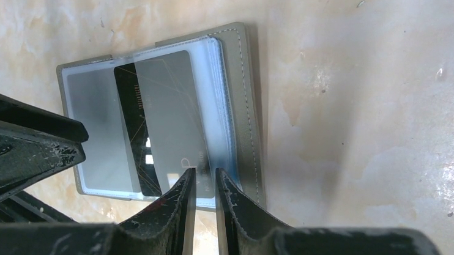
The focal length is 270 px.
- Distance from the end of the fingers to the black VIP card seen at [156, 83], please.
(1) 34.8 cm (2) 5.9 cm (3) 19.3 cm (4) 10.7 cm
- 2
